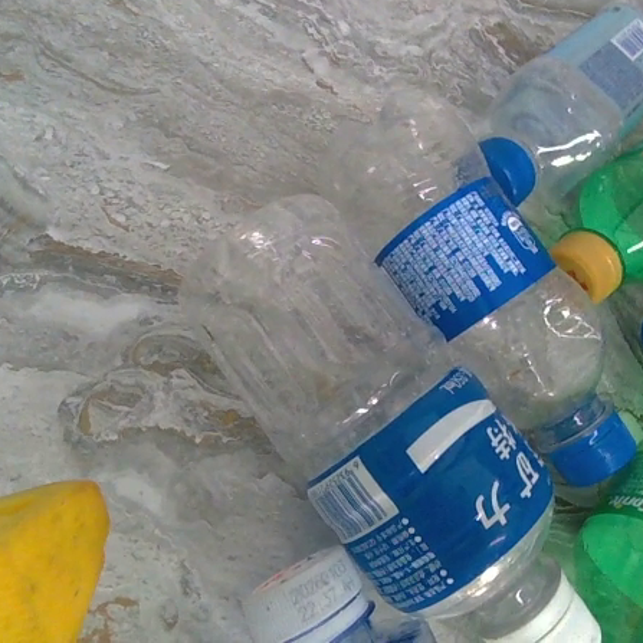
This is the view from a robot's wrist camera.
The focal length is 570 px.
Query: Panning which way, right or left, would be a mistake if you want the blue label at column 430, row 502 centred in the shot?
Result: left
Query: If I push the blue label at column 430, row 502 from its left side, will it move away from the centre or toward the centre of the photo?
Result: away from the centre
